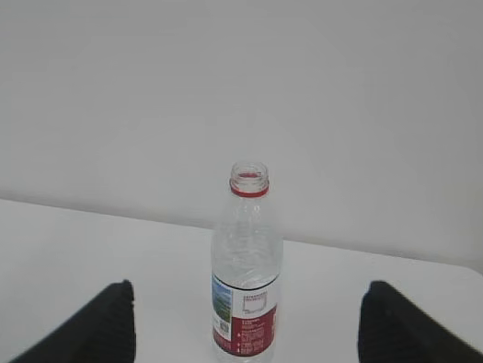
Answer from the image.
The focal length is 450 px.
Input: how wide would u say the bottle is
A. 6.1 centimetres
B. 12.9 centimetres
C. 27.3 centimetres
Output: A. 6.1 centimetres
